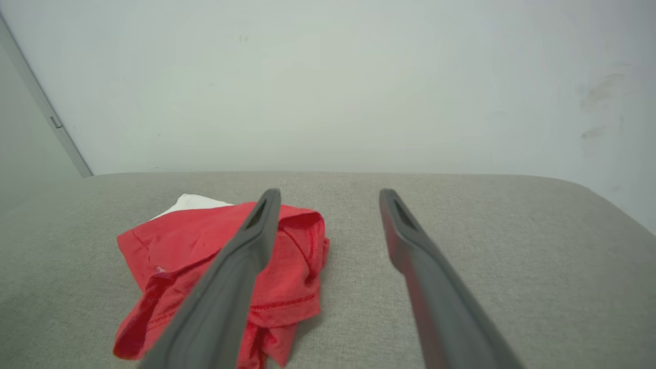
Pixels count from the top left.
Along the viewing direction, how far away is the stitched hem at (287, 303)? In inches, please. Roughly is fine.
8 inches.
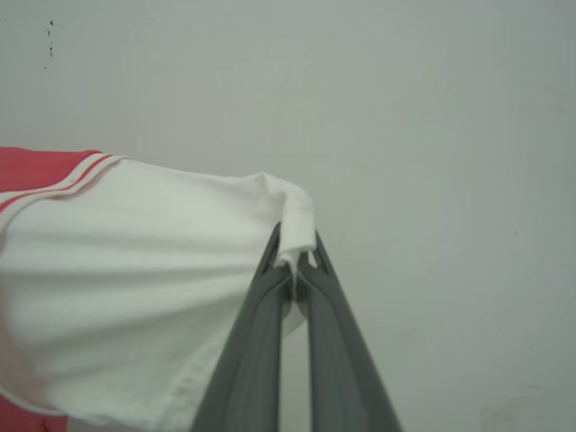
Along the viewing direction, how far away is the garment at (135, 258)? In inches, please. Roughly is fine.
6 inches.
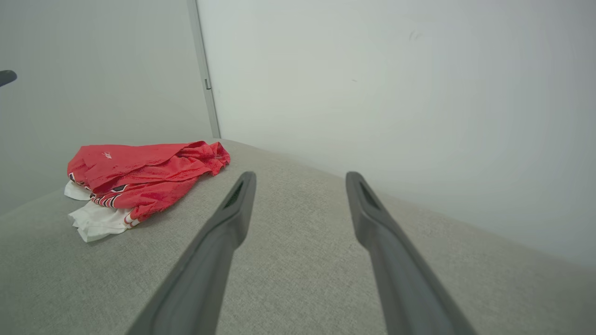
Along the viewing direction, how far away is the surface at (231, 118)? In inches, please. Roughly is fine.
33 inches.
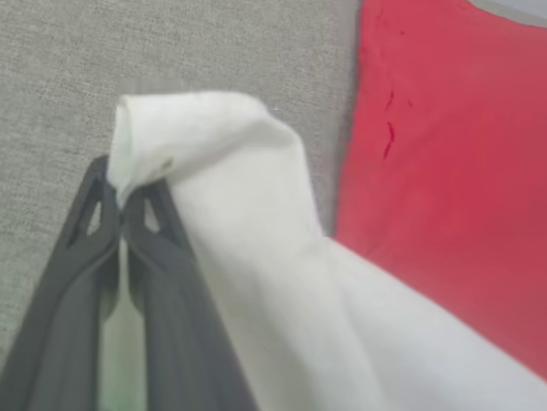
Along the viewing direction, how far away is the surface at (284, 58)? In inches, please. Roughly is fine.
9 inches.
